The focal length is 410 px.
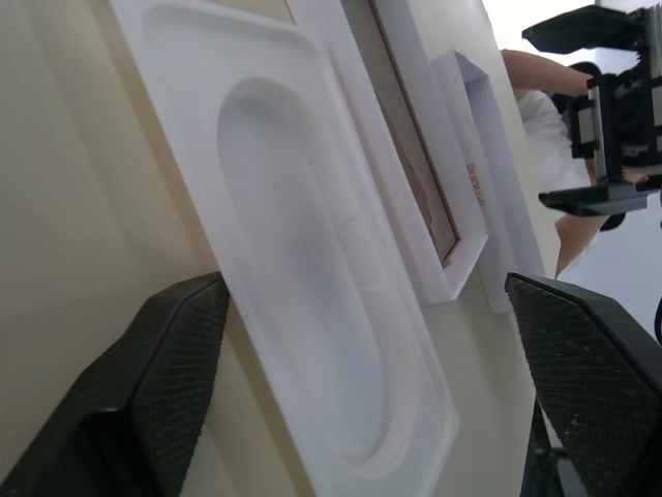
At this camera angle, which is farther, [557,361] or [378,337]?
[378,337]

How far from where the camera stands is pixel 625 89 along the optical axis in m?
0.22

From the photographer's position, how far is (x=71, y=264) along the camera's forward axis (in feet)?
0.25

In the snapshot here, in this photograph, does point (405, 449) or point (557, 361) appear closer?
point (557, 361)

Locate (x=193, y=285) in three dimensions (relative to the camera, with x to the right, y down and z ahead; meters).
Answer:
(-0.029, 0.007, 0.086)

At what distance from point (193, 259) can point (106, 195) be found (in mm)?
23

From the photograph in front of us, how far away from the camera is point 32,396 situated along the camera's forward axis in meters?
0.07

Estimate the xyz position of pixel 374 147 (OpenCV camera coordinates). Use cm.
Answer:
(1.8, -4.4, 17.5)

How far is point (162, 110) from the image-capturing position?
9.3 cm

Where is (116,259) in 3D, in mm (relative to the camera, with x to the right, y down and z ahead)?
(-44, 2, 84)

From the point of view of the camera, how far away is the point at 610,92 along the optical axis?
0.742 ft

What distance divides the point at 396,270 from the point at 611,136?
170 mm

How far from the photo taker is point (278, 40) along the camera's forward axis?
0.453 ft

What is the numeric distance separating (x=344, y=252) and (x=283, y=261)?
3.4 centimetres

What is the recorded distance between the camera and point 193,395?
2.95 inches

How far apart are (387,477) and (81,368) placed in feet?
0.31

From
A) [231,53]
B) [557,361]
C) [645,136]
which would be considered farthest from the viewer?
[645,136]

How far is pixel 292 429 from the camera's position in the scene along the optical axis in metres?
0.10

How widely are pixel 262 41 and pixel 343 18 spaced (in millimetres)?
56

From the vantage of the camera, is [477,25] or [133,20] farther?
[477,25]

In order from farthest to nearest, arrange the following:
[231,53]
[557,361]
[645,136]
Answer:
1. [645,136]
2. [231,53]
3. [557,361]

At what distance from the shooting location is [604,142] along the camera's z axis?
23.0 centimetres

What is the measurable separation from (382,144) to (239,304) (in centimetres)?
10.8
